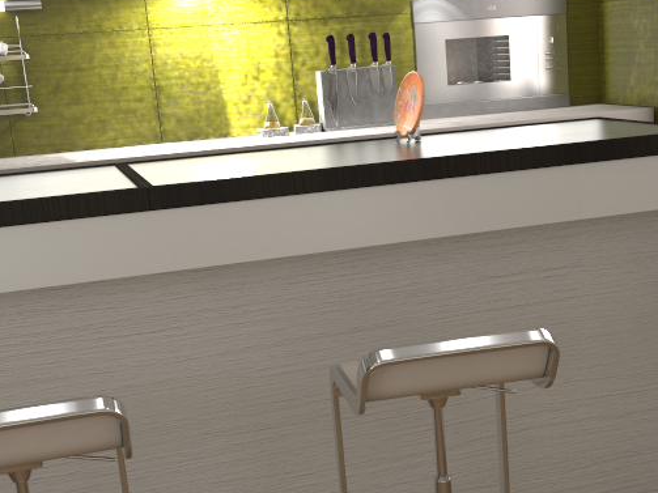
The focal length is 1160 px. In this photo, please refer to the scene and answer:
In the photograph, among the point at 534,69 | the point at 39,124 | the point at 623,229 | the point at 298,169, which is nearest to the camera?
the point at 298,169

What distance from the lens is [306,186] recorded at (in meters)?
2.73

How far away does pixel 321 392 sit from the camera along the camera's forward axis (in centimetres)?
304

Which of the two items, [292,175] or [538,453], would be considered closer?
[292,175]

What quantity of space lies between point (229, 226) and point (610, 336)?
47.0 inches

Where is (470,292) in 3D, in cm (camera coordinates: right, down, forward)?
(38, 12, 310)

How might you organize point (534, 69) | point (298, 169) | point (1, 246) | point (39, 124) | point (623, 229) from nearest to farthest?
point (1, 246), point (298, 169), point (623, 229), point (39, 124), point (534, 69)

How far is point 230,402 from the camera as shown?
2.98m

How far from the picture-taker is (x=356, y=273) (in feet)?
9.88

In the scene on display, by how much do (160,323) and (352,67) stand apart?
5.99 ft

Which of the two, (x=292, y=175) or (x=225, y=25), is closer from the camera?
(x=292, y=175)

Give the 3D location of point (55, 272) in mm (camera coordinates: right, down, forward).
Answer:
(-597, 60, 2616)

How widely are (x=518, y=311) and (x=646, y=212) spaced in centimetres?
47

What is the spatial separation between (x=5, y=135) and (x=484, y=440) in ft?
7.04

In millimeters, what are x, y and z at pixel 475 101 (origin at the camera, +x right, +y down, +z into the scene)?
(595, -588, 4728)

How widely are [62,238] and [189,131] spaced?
1.90m

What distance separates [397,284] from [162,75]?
173cm

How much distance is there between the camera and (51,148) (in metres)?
4.35

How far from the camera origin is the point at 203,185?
105 inches

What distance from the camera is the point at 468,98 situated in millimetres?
4718

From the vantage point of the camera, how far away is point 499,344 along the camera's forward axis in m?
2.19

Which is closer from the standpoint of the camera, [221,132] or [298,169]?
[298,169]

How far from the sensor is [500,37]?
472cm
